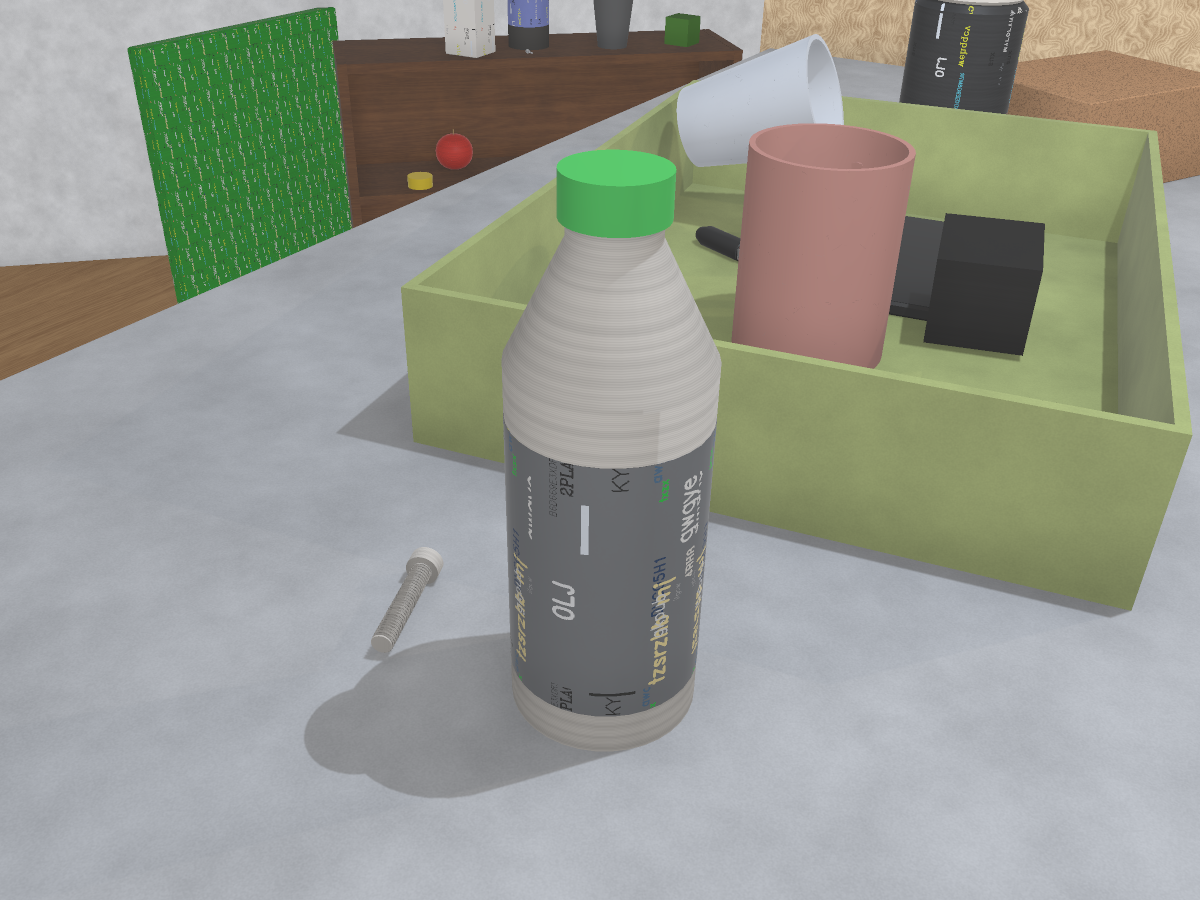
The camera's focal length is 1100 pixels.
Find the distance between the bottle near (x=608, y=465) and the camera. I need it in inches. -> 11.3 in
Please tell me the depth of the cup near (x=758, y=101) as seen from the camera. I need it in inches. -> 25.8 in
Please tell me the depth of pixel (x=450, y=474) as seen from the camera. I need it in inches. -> 18.7 in
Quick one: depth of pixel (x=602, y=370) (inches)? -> 10.9 in
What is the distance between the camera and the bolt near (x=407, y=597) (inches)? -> 15.3 in
